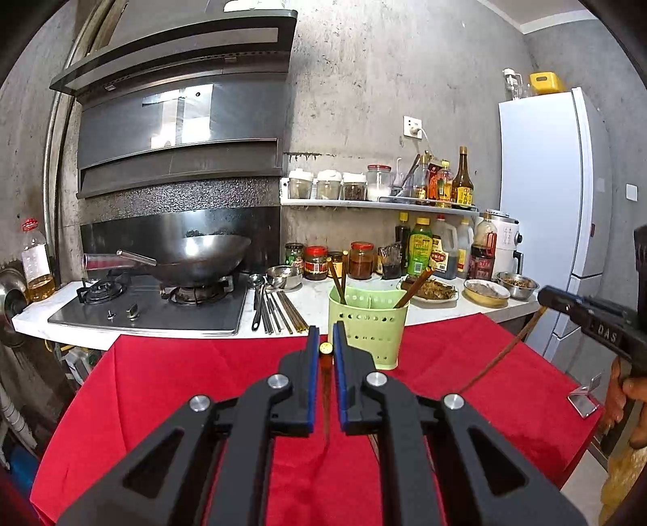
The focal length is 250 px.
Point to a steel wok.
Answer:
(202, 255)

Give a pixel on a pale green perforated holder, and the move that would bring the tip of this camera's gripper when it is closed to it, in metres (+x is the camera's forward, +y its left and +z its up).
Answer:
(370, 323), offset (0.285, -0.081, -0.053)

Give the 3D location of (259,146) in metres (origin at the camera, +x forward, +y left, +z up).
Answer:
(0.762, 0.217, 0.433)

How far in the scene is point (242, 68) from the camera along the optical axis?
1.991 ft

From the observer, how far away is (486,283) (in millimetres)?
793

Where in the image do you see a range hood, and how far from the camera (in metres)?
[178,117], 0.636 metres

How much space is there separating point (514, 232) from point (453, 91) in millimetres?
710

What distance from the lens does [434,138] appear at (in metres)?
0.885

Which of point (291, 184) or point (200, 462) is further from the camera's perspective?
point (291, 184)

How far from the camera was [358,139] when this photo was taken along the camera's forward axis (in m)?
0.844

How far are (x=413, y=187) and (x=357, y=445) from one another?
0.847 meters

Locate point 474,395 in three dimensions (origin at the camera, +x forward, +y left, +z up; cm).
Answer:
(34.5, -27.0, -22.0)

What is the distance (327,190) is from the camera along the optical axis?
2.598ft

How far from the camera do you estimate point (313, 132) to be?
0.806 meters

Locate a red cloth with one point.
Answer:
(170, 388)

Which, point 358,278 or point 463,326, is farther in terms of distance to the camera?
point 358,278

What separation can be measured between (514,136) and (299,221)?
3.764ft

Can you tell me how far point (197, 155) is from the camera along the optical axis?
0.724m

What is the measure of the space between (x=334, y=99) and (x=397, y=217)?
53.6cm

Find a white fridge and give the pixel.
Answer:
(542, 210)

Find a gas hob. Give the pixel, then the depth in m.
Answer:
(153,303), 0.616 m

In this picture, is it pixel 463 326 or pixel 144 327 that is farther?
pixel 463 326

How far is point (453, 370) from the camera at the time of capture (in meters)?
0.417
